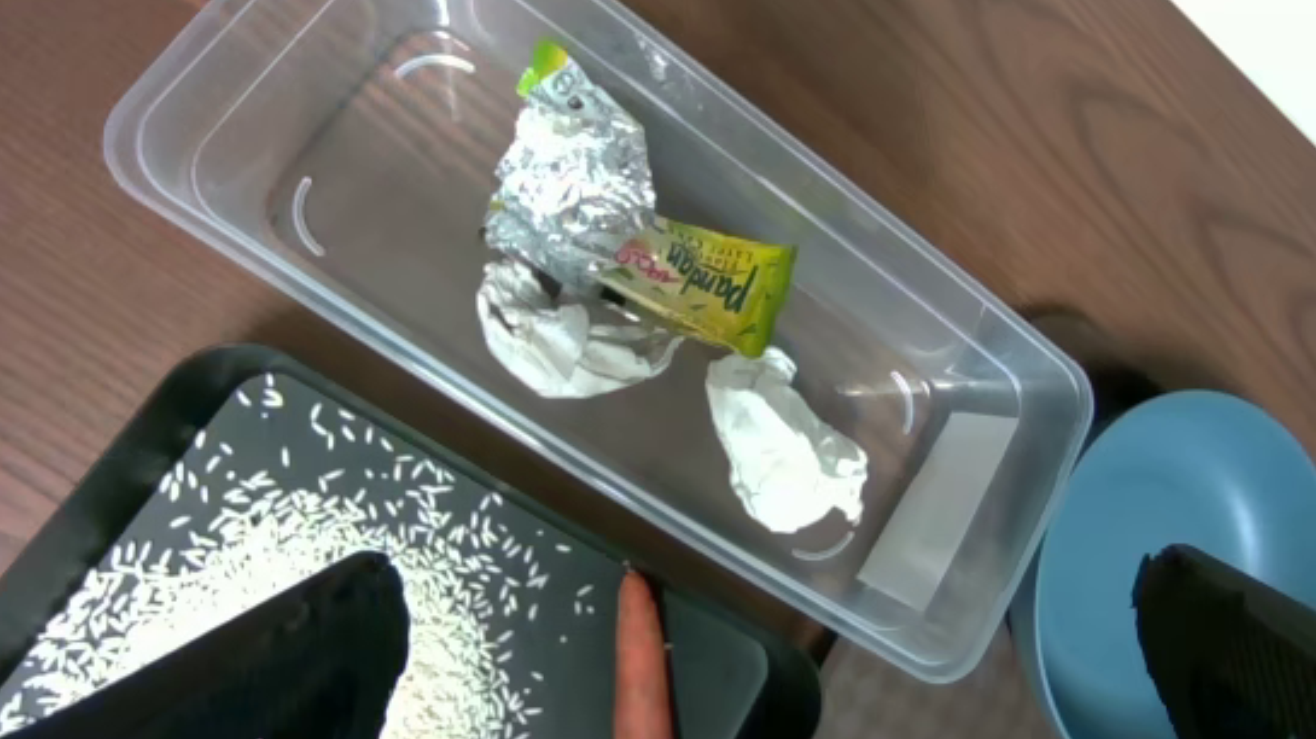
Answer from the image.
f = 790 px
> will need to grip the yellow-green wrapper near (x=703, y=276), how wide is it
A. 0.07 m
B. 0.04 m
A
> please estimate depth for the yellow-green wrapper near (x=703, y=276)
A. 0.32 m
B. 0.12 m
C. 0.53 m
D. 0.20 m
A
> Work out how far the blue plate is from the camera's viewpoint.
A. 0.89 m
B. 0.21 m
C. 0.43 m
C
